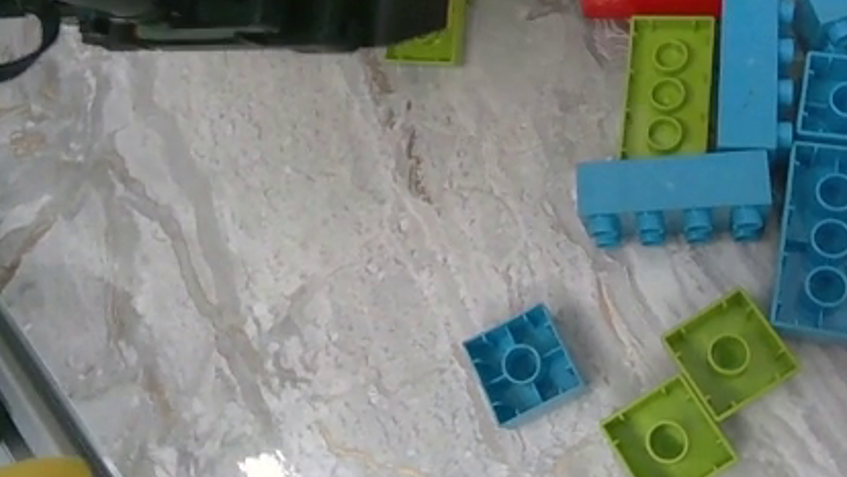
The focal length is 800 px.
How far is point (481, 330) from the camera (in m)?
0.30
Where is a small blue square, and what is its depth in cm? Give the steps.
Location: (522, 365)
Endpoints: (480, 387), (563, 346)
Apparent size = √((563 − 480)² + (387 − 346)²) = 93 px
Actual size ≈ 3.2 cm
Depth = focal length × actual size / apparent size = 800 × 3.2 / 93 = 27.5 cm
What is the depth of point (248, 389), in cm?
31.8
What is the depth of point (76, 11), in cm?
22.6
